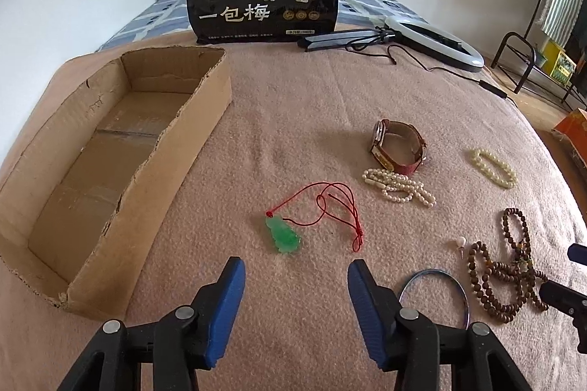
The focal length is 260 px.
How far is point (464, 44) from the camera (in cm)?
44.9
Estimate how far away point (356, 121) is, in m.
0.255
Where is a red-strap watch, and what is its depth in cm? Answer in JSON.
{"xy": [398, 145], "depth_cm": 24.1}
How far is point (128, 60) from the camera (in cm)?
23.4
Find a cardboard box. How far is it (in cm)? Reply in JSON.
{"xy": [99, 169], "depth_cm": 20.0}
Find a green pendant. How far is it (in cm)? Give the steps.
Pixel: (282, 236)
Edges: (276, 215), (292, 252)
Apparent size = √((292 − 276)² + (252 − 215)²) = 40 px
Real size ≈ 3.0 cm
Depth = focal length × real size ÷ apparent size = 260 × 3.0 ÷ 40 = 19.5 cm
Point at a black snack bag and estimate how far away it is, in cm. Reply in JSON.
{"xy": [263, 0], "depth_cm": 30.1}
